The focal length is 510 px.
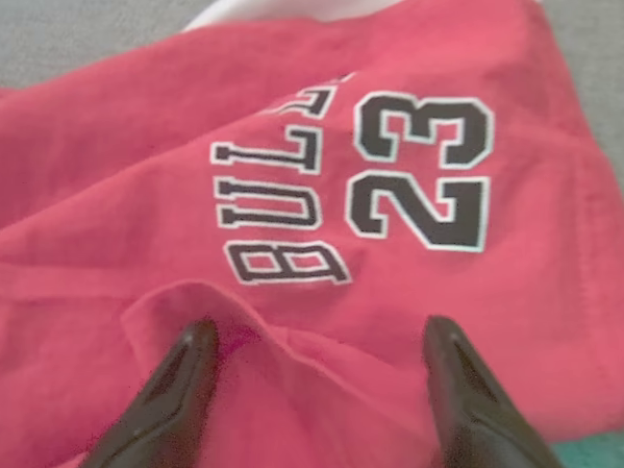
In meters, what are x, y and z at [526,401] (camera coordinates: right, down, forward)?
(0.042, 0.033, 0.098)

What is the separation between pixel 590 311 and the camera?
0.11 metres

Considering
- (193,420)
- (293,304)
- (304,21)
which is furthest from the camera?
(304,21)

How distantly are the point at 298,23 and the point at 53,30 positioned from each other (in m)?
0.10

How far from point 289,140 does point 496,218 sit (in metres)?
0.05

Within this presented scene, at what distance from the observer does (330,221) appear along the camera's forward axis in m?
0.11

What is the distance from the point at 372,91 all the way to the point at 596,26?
10.5cm

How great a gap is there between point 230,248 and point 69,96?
53 mm

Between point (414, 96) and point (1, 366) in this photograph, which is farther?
point (414, 96)

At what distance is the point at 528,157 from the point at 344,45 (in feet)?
0.20

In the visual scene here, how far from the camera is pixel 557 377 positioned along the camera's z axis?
10.0cm

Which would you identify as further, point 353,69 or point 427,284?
point 353,69

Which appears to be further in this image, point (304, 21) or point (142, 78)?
point (304, 21)

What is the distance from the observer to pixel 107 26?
7.39 inches

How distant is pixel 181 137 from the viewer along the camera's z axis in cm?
12.7

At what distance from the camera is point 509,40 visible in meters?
0.14

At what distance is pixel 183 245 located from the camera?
0.11 meters

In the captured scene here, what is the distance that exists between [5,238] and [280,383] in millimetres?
64

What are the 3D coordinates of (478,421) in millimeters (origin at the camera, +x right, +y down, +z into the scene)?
(26, 30, 78)

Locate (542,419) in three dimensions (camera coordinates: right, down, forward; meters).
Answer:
(0.045, 0.036, 0.097)

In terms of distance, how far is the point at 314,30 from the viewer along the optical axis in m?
0.15

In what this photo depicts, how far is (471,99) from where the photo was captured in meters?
0.12

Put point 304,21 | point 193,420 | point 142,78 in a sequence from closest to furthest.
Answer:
point 193,420 < point 142,78 < point 304,21
